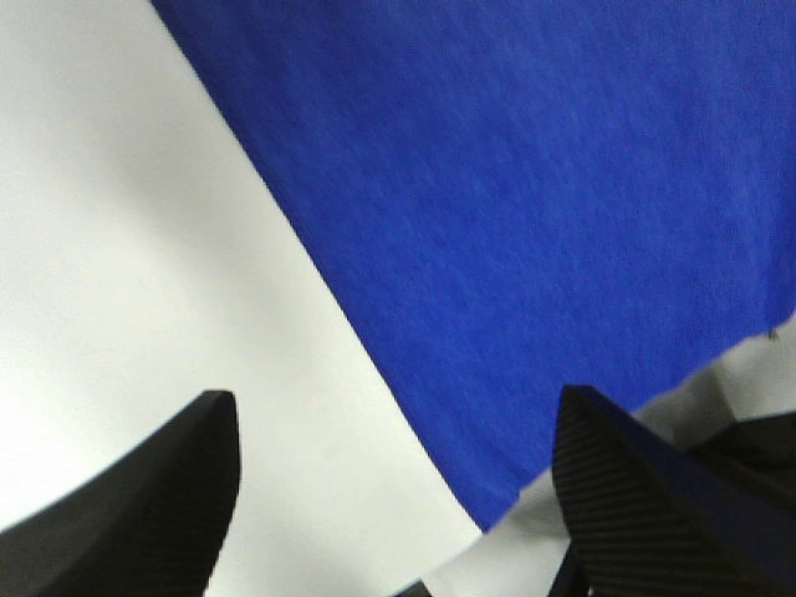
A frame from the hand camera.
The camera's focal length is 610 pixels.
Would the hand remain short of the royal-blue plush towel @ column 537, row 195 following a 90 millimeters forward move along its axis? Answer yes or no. Yes
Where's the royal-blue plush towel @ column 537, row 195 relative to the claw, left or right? Pretty sure it's right.
